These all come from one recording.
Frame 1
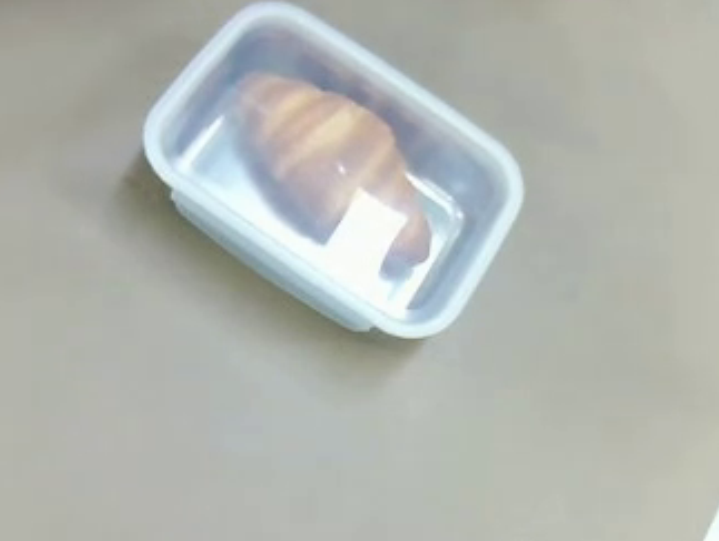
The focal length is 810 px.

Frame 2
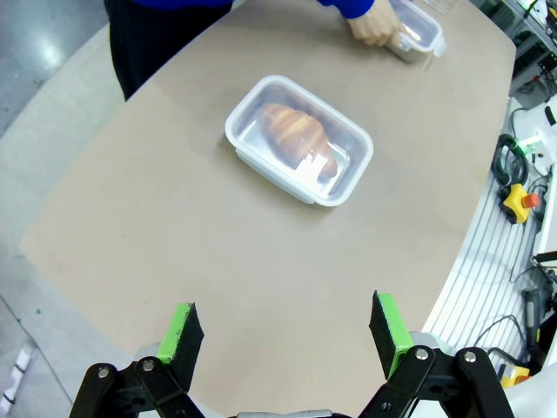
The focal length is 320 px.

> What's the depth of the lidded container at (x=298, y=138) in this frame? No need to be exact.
44 cm
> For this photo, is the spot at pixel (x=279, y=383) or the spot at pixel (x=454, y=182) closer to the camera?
the spot at pixel (x=279, y=383)
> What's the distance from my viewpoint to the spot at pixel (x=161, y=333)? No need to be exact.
39 cm
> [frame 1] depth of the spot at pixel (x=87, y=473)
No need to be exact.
40 cm
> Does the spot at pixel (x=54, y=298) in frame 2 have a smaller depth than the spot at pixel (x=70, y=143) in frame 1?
no
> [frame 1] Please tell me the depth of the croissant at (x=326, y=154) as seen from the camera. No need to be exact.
45 cm
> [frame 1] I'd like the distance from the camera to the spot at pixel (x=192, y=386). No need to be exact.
43 cm
